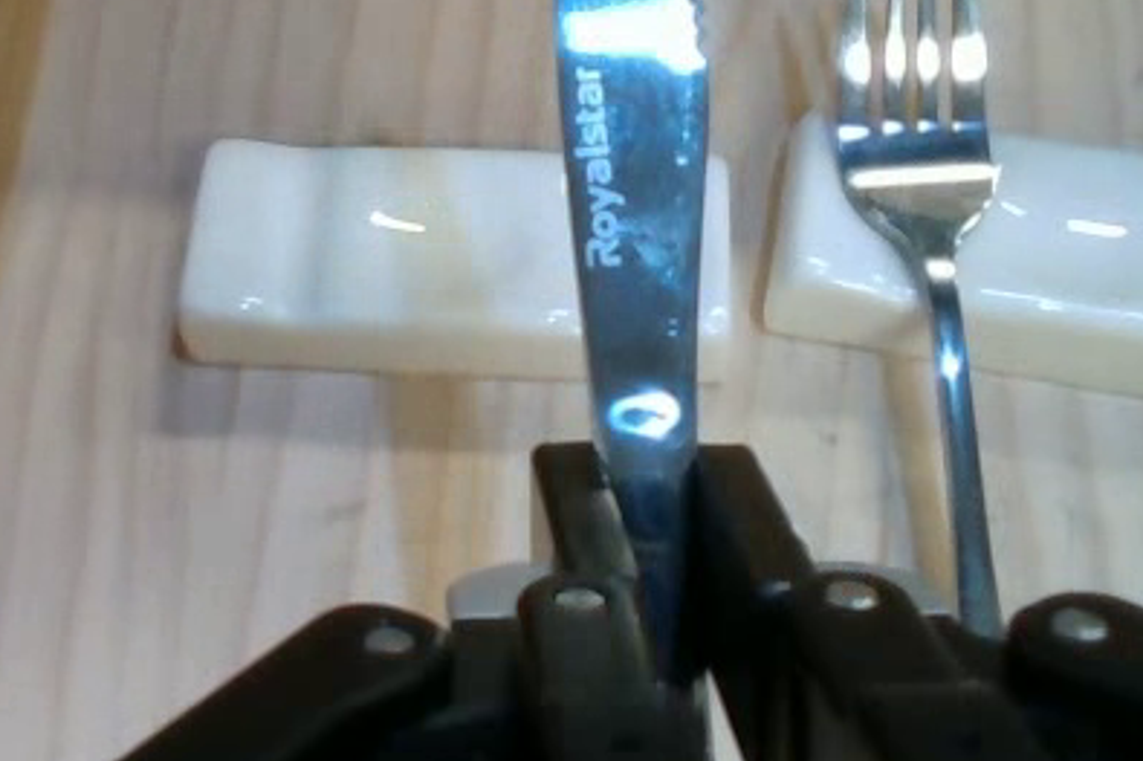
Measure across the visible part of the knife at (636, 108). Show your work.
Actual size ≈ 1.4 cm
Opposite edges: (563, 114), (707, 104)
Size in pixels = √((707 - 563)² + (114 - 104)²) = 144 px
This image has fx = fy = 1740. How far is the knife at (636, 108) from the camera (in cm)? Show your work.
Distance = focal length × actual size / size in pixels = 1740 × 1.4 / 144 = 16.9 cm
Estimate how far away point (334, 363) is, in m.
0.343
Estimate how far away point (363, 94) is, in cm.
37.4
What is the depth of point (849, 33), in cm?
33.2
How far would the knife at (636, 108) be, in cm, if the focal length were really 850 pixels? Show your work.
Distance = focal length × actual size / size in pixels = 850 × 1.4 / 144 = 8.3 cm
